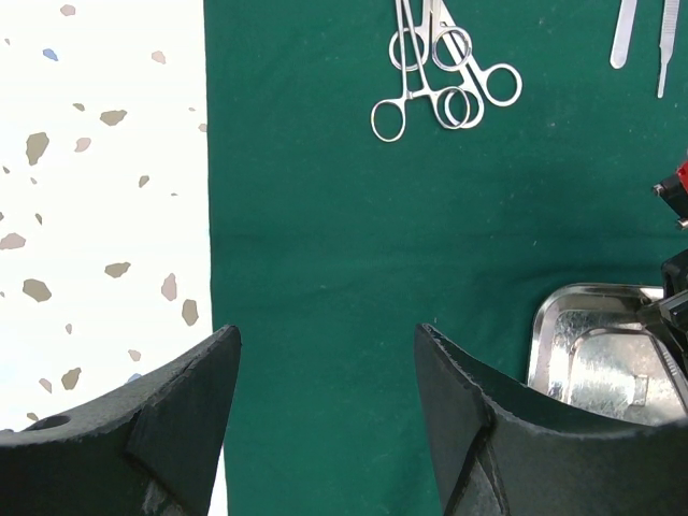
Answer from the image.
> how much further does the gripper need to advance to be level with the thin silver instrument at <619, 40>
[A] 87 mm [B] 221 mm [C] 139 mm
[B] 221 mm
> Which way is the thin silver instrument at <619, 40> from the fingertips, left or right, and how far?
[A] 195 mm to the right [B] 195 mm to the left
[A] 195 mm to the right
